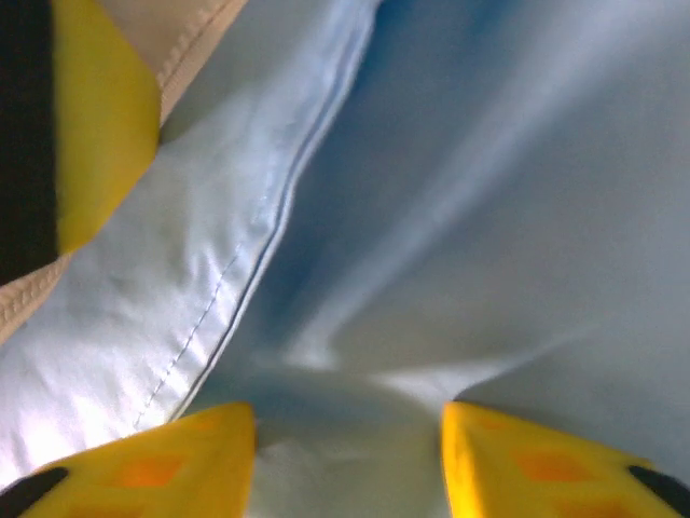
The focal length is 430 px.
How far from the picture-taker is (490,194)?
0.297 feet

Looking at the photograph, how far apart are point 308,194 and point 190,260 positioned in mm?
38

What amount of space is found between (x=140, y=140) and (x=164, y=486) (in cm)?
5.6

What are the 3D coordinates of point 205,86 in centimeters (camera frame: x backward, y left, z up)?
(-11.0, 3.7, 4.6)

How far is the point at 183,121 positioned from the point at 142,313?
5.4 cm

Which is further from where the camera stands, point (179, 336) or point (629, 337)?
point (179, 336)

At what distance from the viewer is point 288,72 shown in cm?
10.3

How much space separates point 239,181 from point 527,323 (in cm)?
7.7

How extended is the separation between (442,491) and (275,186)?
8.2cm

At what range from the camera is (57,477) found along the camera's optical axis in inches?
2.48

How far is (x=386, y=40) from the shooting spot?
9.2 cm

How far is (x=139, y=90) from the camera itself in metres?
0.07

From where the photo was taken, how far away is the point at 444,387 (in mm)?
98

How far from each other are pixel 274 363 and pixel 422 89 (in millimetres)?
75

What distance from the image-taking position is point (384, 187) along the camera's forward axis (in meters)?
0.10

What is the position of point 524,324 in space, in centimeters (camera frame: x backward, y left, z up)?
(-9.2, -3.9, -1.3)

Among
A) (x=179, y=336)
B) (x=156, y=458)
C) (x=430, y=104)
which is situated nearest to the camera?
(x=156, y=458)

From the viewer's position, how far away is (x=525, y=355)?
0.305 feet

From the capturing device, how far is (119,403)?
0.418ft

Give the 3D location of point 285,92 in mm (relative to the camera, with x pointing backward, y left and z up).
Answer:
(-103, 15, 42)

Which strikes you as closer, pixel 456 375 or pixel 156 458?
pixel 156 458

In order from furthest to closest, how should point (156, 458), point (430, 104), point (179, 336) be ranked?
point (179, 336), point (430, 104), point (156, 458)
